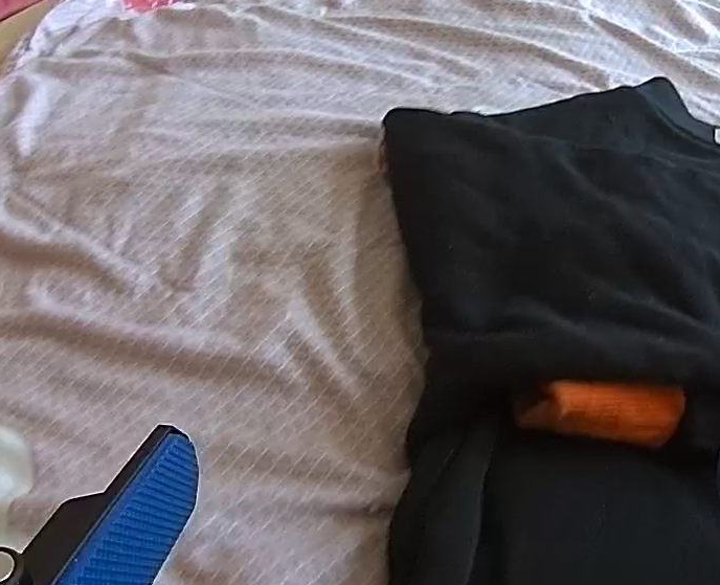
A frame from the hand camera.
**Question:** whats closer to the camera the point at (122, 494) or the point at (400, 529)
**Answer:** The point at (122, 494)

**Question:** Estimate depth: the point at (215, 334).
**Answer:** 0.227 metres

**Question:** Is the point at (85, 458) set back farther from the camera than the point at (652, 206)?
**Answer:** No

**Question:** Report the depth value at the point at (553, 420).
**Answer:** 0.180 metres

**Question:** How far does the point at (364, 133) lie from the point of view of this shot?
**Answer:** 0.311 metres

**Question:** How far do you reckon the point at (364, 133) is from the point at (85, 458)?
**Answer:** 0.200 metres

